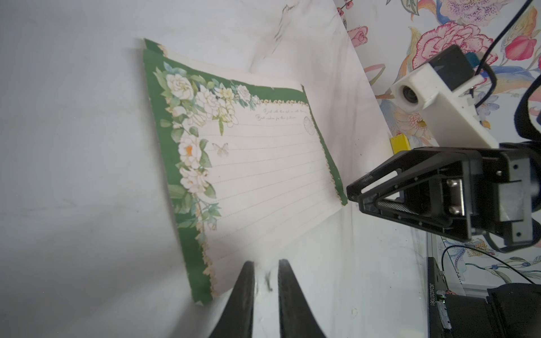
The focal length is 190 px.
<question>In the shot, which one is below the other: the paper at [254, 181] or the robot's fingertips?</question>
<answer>the robot's fingertips</answer>
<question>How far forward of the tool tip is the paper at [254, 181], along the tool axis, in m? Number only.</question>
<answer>0.049</answer>
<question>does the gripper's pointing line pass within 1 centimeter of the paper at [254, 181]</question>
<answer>no</answer>
